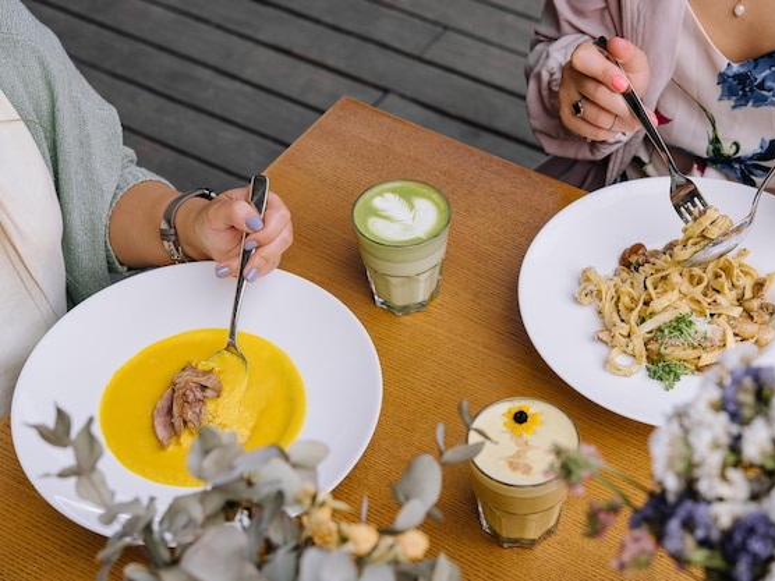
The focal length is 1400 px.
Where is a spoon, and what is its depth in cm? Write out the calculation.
Position in the image: (233, 351)
Edges: (227, 396), (258, 176)
Apparent size = sqrt((258 - 227)^2 + (396 - 176)^2) = 222 px
Real size: about 17.7 cm
Distance from the camera = focal length * real size / apparent size = 1400 * 17.7 / 222 = 111.6 cm
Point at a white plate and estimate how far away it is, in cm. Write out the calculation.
Position in the image: (174, 312)
Edges: (13, 399), (372, 346)
Apparent size = sqrt((372 - 13)^2 + (399 - 346)^2) = 363 px
Real size: about 28.9 cm
Distance from the camera = focal length * real size / apparent size = 1400 * 28.9 / 363 = 111.5 cm
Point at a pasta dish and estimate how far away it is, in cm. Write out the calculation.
Position in the image: (679, 305)
Edges: (601, 319), (771, 286)
Apparent size = sqrt((771 - 601)^2 + (319 - 286)^2) = 173 px
Real size: about 14.2 cm
Distance from the camera = focal length * real size / apparent size = 1400 * 14.2 / 173 = 114.9 cm
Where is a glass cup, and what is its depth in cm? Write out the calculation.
Position in the image: (519, 470)
Edges: (515, 545), (523, 397)
Apparent size = sqrt((523 - 515)^2 + (545 - 397)^2) = 148 px
Real size: about 10.4 cm
Distance from the camera = focal length * real size / apparent size = 1400 * 10.4 / 148 = 98.4 cm
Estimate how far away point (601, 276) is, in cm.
117.6
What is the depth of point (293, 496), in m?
0.753
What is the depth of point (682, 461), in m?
0.718
